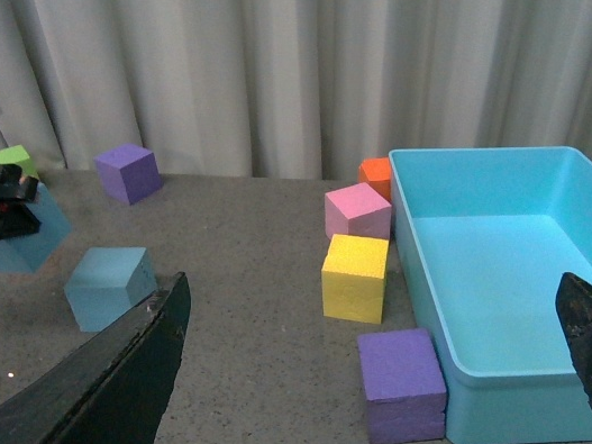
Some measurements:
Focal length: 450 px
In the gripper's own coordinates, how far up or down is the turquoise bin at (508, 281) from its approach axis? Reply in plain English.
The up/down move of the end effector in its own frame that lines it up with the turquoise bin at (508, 281) is 273 millimetres down.
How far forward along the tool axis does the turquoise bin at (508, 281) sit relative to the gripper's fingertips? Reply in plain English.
In the gripper's forward direction, the gap from the tips to the turquoise bin at (508, 281) measures 300 millimetres.
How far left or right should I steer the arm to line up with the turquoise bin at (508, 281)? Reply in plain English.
The left-right offset of the turquoise bin at (508, 281) with respect to the end effector is 192 millimetres right.
